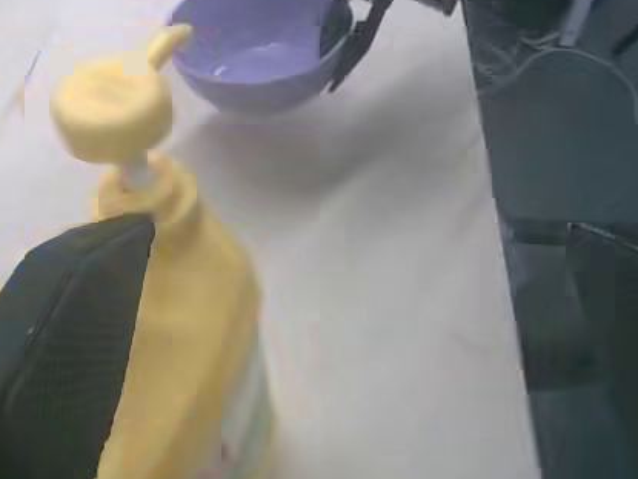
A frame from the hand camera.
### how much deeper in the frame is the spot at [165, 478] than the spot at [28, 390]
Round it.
The difference in camera distance, the spot at [165, 478] minus the spot at [28, 390], is 4 inches.

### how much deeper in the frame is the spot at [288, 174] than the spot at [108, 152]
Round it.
The difference in camera distance, the spot at [288, 174] minus the spot at [108, 152], is 11 inches.

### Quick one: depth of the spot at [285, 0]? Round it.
The distance between the lens and the spot at [285, 0] is 18 inches.

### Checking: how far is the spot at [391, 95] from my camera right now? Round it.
As far as I can tell, the spot at [391, 95] is 18 inches from the camera.

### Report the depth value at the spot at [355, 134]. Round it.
From the viewpoint of this photo, the spot at [355, 134] is 17 inches away.

